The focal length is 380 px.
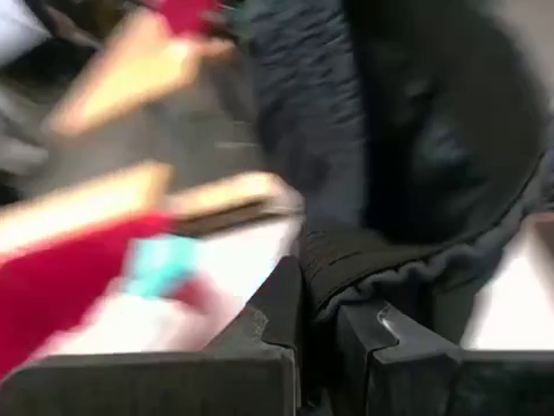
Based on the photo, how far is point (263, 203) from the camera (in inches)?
36.83

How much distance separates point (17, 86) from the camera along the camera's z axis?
4.311 meters

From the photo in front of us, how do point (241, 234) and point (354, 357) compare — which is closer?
point (354, 357)

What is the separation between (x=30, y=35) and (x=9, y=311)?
4429 millimetres

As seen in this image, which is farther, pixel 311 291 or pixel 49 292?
pixel 49 292

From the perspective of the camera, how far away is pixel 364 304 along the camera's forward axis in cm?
7.5

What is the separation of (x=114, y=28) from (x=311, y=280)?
15.985 feet

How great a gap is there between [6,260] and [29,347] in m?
0.201

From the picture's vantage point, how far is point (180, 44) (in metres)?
2.468

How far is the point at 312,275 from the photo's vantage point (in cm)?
9.3

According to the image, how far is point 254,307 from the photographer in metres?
0.073

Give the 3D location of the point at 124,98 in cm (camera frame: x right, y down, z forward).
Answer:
(-87.4, -62.3, 212.4)

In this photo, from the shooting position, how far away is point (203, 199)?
1063mm

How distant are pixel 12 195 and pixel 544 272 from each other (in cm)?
414.3

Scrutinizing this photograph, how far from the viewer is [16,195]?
354.9cm

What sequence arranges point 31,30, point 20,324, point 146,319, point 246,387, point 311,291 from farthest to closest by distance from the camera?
point 31,30 > point 20,324 > point 146,319 > point 311,291 > point 246,387

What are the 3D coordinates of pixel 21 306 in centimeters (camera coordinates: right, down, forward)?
(-57.8, 22.3, 82.9)
